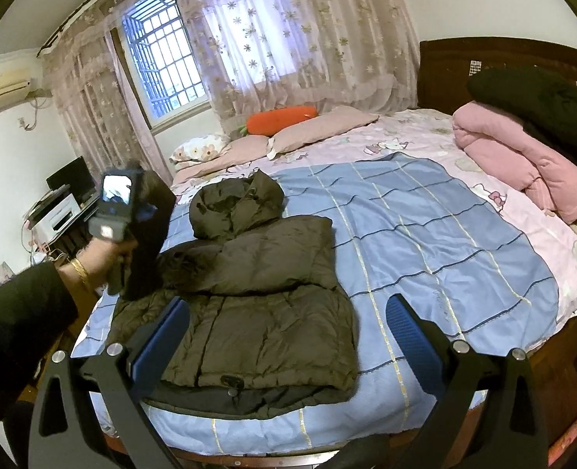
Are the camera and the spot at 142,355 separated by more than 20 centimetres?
no

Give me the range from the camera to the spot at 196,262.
58.5 centimetres

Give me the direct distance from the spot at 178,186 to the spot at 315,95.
114.6 centimetres

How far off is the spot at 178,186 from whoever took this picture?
138.6 centimetres

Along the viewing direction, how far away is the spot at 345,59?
134.8 centimetres

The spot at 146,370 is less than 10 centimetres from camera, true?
yes

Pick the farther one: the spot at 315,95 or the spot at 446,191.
the spot at 315,95

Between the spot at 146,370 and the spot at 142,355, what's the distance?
0.6 centimetres

